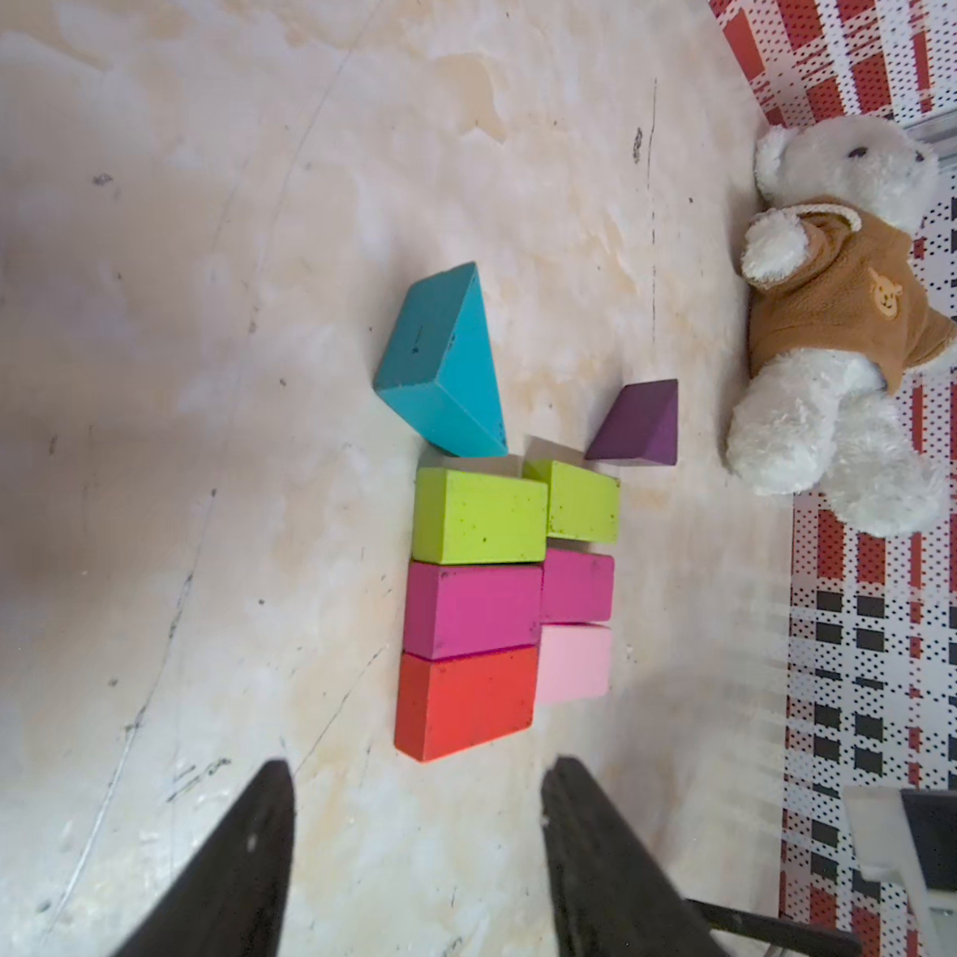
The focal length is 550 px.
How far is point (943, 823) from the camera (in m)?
0.21
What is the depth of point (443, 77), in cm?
19.7
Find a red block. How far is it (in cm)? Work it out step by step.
Pixel: (465, 701)
Opposite edges: (464, 656), (469, 747)
Apparent span = sqrt((469 - 464)**2 + (747 - 656)**2) = 91 px
Actual span ~ 3.0 cm
Distance from the camera = focal length * actual span / apparent span = 550 * 3.0 / 91 = 18.1 cm
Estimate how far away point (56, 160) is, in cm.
11.6
